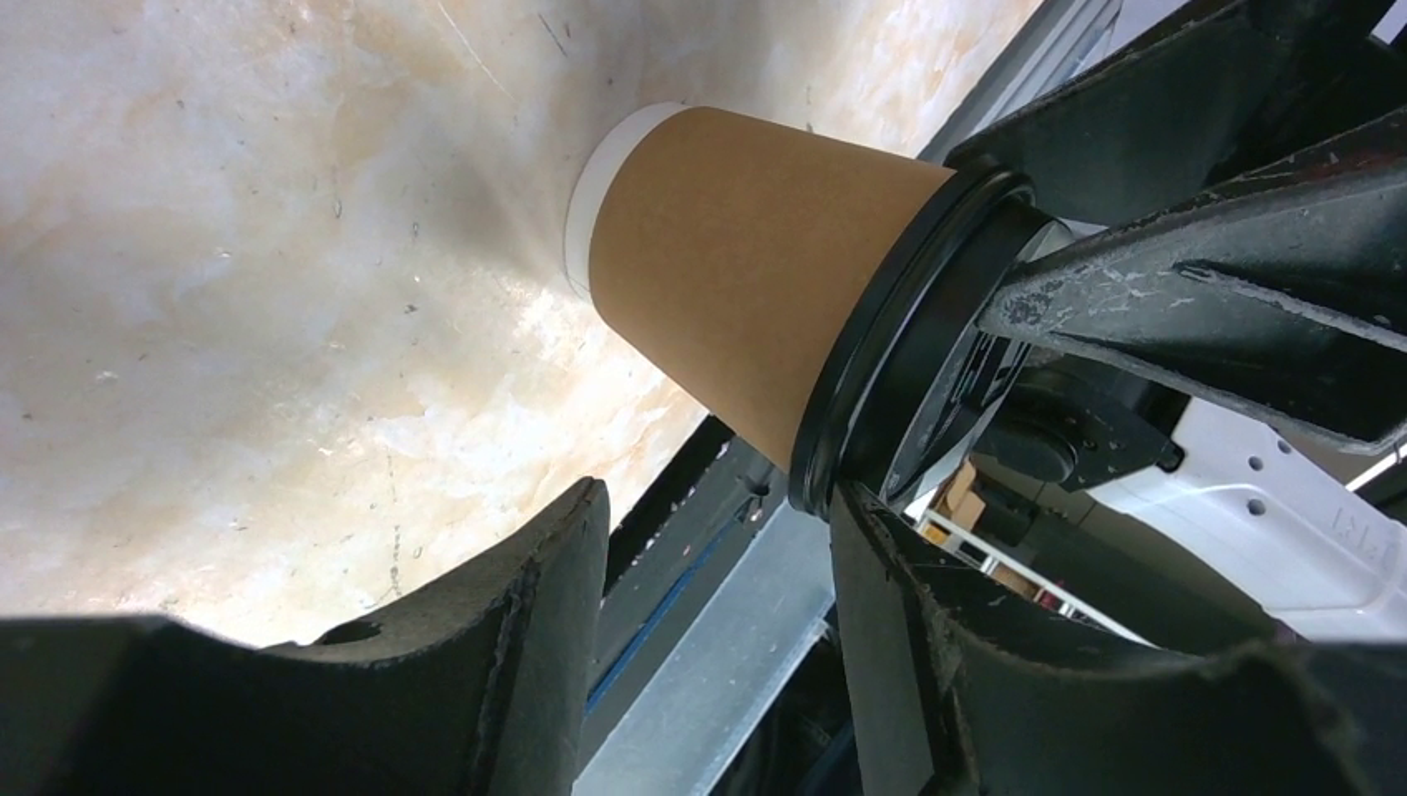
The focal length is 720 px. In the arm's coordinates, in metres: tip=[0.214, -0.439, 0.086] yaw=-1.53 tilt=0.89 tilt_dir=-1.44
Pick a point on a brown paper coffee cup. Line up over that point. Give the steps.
Brown paper coffee cup: at (740, 216)
Going straight down, the gripper lands at: (490, 343)
Offset right in the image ≈ 0.037 m
Offset up in the image ≈ 0.039 m
Image right, in the arm's axes = (cos(yaw), sin(yaw)) = (cos(-1.53), sin(-1.53)) = (0.041, -0.999)
Image up, in the arm's axes = (-sin(yaw), cos(yaw)) = (0.999, 0.041)
Move = offset right × image right + offset up × image up = 0.037 × (0.041, -0.999) + 0.039 × (0.999, 0.041) = (0.040, -0.035) m
New position = tip + move = (0.214, -0.439) + (0.040, -0.035) = (0.254, -0.474) m
Length of the move = √(0.040² + (-0.035)²) = 0.053 m
Lined up before moving (within 0.02 m)? 0.053 ≥ 0.02, so no
